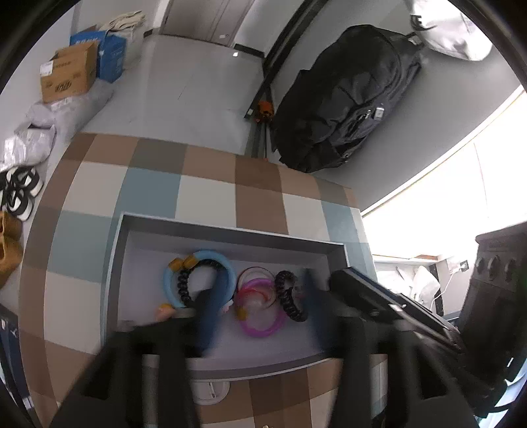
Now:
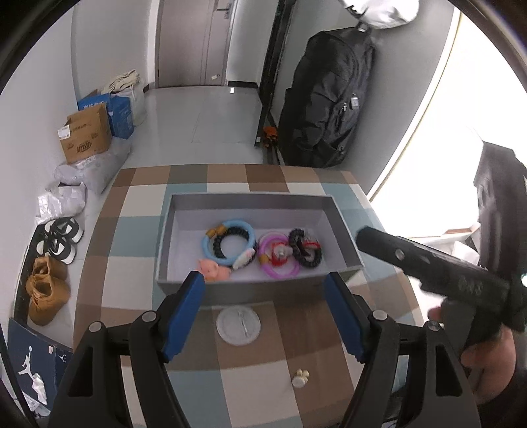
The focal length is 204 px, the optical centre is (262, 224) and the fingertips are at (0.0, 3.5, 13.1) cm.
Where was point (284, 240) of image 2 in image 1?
[268, 288]
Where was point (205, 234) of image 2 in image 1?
[168, 264]
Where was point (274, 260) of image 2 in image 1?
[253, 313]
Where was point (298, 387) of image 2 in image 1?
out of view
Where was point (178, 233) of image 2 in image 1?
[132, 253]
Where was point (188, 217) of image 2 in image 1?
[148, 238]
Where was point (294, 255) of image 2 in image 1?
[279, 303]
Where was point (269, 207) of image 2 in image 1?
[258, 245]
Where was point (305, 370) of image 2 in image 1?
[270, 426]
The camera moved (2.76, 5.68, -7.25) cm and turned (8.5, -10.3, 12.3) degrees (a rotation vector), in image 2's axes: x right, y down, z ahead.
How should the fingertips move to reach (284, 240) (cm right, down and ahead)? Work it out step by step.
In image 1: (268, 288)
Lens distortion: small
Without the rotation = (268, 288) rotated by (-8.5, 10.3, -12.3) degrees = (325, 318)
Disparity in y = 318 - 240 = 78 px
Pixels from centre = 318 - 224 = 94 px
Depth = (focal length * move down - pixels from centre * move ahead) / disparity = (204 * 5.68 - 94 * (-7.25)) / 78 = (1158.72 - (-681.5)) / 78 = 1840.22 / 78 = 23.6 cm
Right of the camera = (x - centre x) * depth / focal length = (284 - 262) * 23.6 / 204 = 2.5 cm
Down from the camera = (y - centre y) * depth / focal length = (240 - 224) * 23.6 / 204 = 1.9 cm
Offset = (right, down, depth) - fingertips = (2.5, 1.9, 23.6) - (0.0, 3.5, 13.1) = (2.5, -1.6, 10.5) cm
Would the fingertips close on that exact spot? no
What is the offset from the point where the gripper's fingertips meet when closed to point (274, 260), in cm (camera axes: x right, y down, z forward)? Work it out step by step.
In image 1: (253, 313)
Lens distortion: small
Without the rotation = (253, 313) rotated by (-8.5, 10.3, -12.3) degrees = (315, 349)
Disparity in y = 349 - 260 = 89 px
Pixels from centre = 349 - 224 = 125 px
Depth = (focal length * move down - pixels from centre * move ahead) / disparity = (204 * 5.68 - 125 * (-7.25)) / 89 = (1158.72 - (-906.25)) / 89 = 2064.97 / 89 = 23.2 cm
Right of the camera = (x - centre x) * depth / focal length = (274 - 262) * 23.2 / 204 = 1.4 cm
Down from the camera = (y - centre y) * depth / focal length = (260 - 224) * 23.2 / 204 = 4.1 cm
Offset = (right, down, depth) - fingertips = (1.4, 4.1, 23.2) - (0.0, 3.5, 13.1) = (1.4, 0.6, 10.1) cm
Would the fingertips close on that exact spot? no
